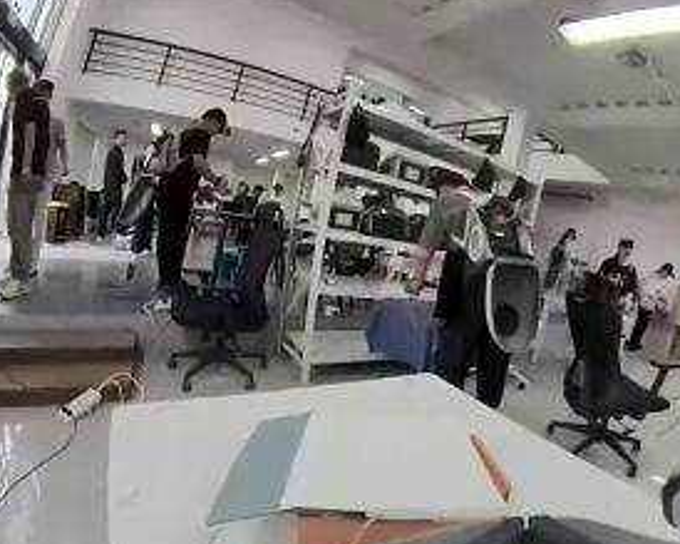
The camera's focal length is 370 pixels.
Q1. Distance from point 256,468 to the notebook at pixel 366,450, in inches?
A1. 5.0

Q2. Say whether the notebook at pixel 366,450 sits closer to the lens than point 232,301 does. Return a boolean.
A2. True

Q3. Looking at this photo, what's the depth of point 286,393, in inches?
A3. 30.4

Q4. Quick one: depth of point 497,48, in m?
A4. 2.950

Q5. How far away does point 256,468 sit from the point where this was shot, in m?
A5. 0.413

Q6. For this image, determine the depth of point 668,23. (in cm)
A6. 129.0

